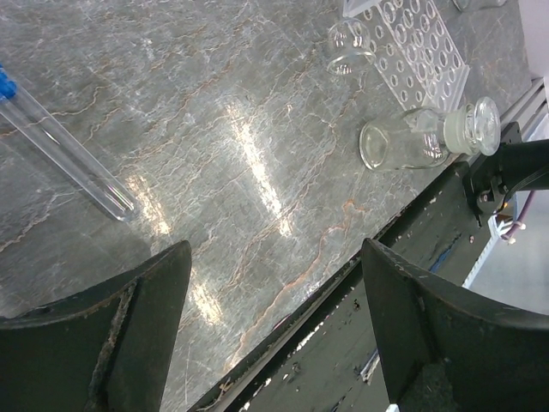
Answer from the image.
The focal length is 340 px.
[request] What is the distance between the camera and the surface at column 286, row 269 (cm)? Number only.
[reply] 22.3
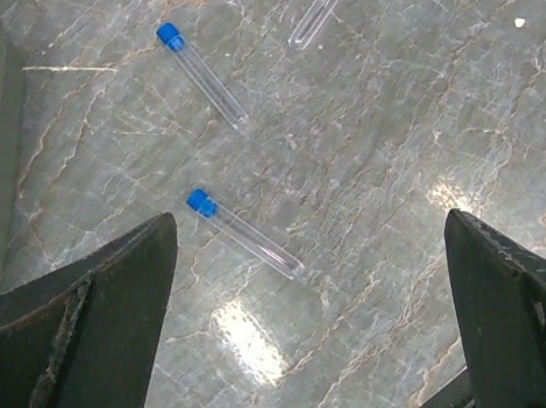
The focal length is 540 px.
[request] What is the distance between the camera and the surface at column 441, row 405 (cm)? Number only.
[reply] 32.5
